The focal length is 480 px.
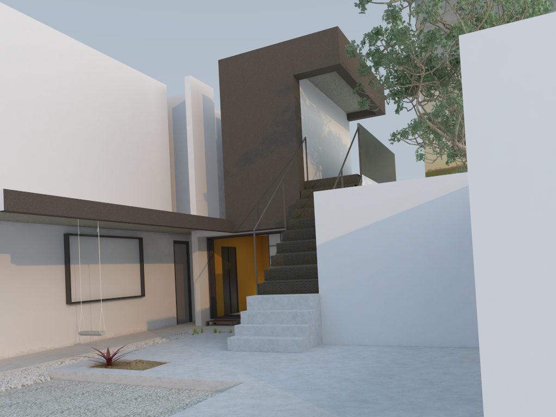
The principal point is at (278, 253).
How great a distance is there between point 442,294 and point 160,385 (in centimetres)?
371

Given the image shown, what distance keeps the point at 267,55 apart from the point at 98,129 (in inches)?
148

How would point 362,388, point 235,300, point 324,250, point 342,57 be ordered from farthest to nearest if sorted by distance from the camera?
point 235,300, point 342,57, point 324,250, point 362,388

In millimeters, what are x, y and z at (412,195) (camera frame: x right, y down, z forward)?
(1821, -791, 6468)

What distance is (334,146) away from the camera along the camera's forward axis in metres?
11.7

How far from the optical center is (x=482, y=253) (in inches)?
93.3

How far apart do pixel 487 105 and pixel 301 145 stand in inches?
296

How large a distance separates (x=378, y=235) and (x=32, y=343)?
5.93m

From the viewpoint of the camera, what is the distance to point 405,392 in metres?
4.13

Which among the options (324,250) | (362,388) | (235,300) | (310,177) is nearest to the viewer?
(362,388)

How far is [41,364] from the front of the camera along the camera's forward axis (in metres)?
6.93

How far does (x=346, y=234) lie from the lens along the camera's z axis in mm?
6873

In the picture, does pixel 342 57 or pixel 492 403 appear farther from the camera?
pixel 342 57

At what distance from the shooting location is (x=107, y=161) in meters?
9.76

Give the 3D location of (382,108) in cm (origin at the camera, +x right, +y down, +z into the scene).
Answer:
(266, -368, 1218)

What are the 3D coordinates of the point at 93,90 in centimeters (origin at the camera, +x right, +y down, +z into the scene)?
(-367, -324, 955)

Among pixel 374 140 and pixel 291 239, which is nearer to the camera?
pixel 291 239

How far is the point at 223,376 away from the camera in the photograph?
5.15 m

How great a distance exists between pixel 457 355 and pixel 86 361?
4.81 metres

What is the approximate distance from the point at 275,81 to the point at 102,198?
13.9 feet

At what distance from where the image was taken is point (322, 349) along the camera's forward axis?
21.5 ft

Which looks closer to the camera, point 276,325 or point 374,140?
point 276,325

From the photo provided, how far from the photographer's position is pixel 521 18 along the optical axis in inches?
262
